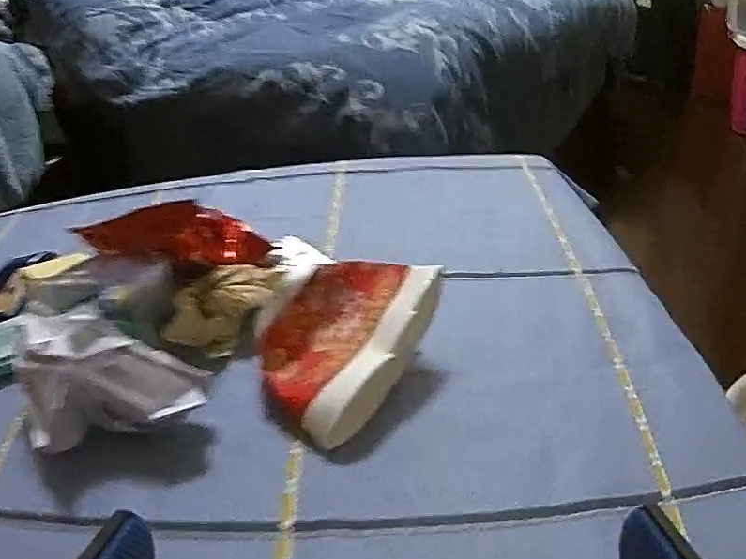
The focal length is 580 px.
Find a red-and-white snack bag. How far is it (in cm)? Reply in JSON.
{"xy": [350, 334], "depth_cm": 26.2}
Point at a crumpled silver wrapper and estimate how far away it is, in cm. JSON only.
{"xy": [106, 387], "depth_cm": 22.8}
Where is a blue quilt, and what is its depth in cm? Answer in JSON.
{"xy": [350, 36], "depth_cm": 63.2}
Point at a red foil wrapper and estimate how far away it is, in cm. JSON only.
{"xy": [173, 236], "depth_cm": 28.1}
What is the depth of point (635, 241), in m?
1.361
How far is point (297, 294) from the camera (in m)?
0.262
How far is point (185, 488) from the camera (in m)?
0.230
